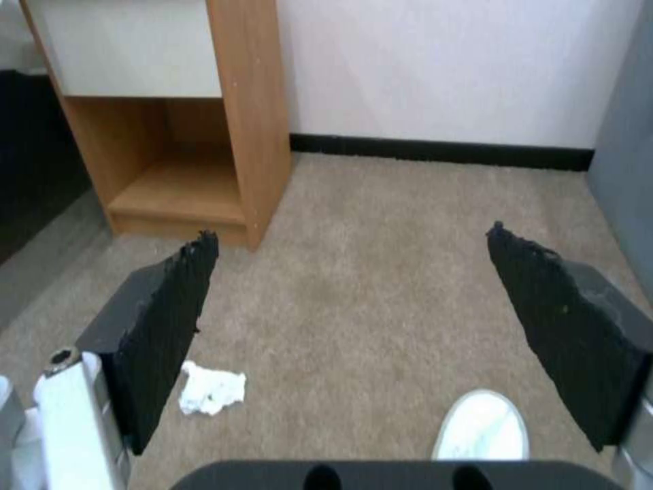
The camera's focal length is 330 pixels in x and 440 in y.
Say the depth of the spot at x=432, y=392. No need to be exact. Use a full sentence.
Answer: From the lens, the spot at x=432, y=392 is about 0.52 m away.
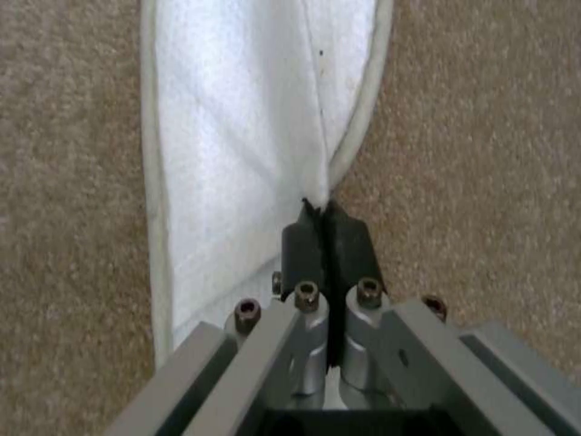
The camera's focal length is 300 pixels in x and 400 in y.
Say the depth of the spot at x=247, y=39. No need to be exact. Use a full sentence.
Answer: From the lens, the spot at x=247, y=39 is about 0.14 m away.
